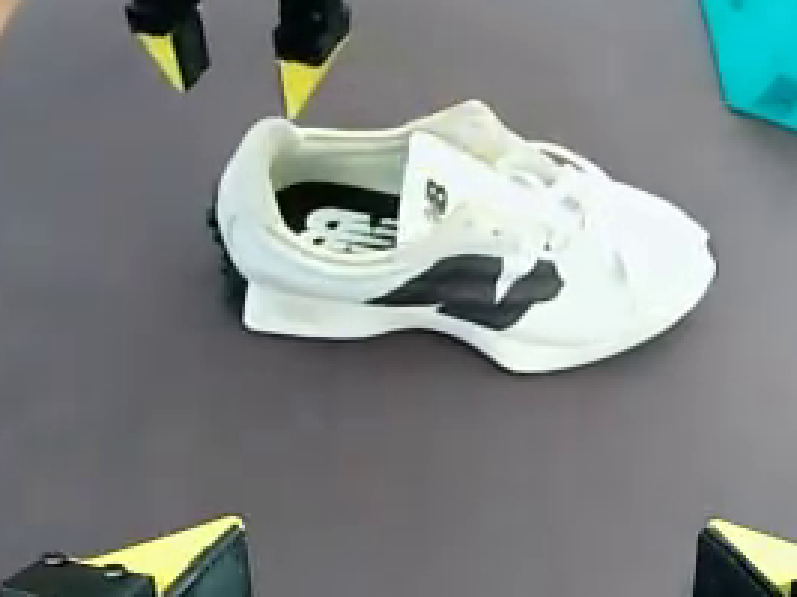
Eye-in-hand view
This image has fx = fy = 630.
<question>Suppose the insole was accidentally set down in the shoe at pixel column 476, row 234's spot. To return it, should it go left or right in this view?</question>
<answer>left</answer>
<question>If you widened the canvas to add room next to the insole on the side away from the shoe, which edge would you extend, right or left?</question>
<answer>left</answer>
